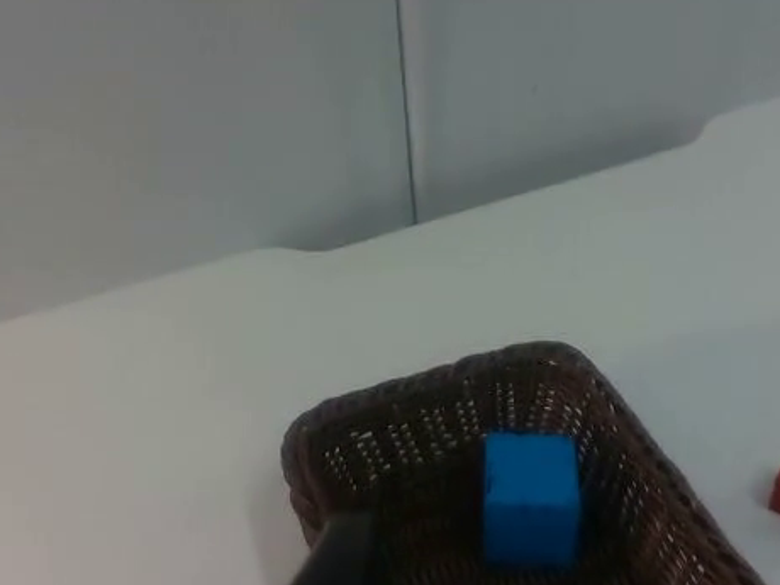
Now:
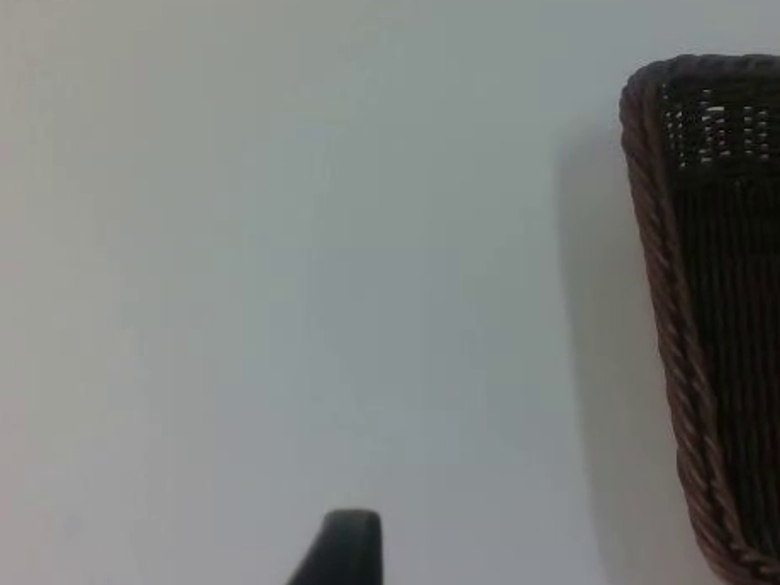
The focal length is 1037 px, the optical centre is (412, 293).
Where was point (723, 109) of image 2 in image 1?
[371, 434]
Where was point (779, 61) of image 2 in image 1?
[402, 384]
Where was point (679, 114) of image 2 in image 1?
[336, 449]
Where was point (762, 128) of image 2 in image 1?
[408, 437]
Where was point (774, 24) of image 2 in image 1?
[402, 321]
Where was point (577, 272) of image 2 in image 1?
out of view
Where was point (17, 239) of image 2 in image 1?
out of view
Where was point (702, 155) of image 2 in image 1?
[369, 473]
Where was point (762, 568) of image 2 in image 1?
out of view
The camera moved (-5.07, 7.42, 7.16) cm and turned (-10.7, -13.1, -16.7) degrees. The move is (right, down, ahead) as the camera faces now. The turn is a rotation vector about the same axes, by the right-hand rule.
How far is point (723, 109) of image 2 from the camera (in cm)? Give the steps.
In image 1: (371, 434)
Lens distortion: small
Corrected for the turn = (371, 434) rotated by (10.7, 13.1, 16.7) degrees = (596, 259)
Shift in y = 259 - 109 = 150 px
Pixels from centre = 259 - 293 = -34 px
Depth = (focal length * move down - pixels from centre * move ahead) / shift = (1037 * 7.42 - (-34) * 7.16) / 150 = (7694.54 - (-243.44)) / 150 = 7937.98 / 150 = 52.9 cm
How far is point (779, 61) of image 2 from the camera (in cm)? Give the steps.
In image 1: (402, 384)
Lens distortion: small
Corrected for the turn = (402, 384) rotated by (10.7, 13.1, 16.7) degrees = (642, 220)
Shift in y = 220 - 61 = 159 px
Pixels from centre = 220 - 293 = -73 px
Depth = (focal length * move down - pixels from centre * move ahead) / shift = (1037 * 7.42 - (-73) * 7.16) / 159 = (7694.54 - (-522.68)) / 159 = 8217.22 / 159 = 51.7 cm
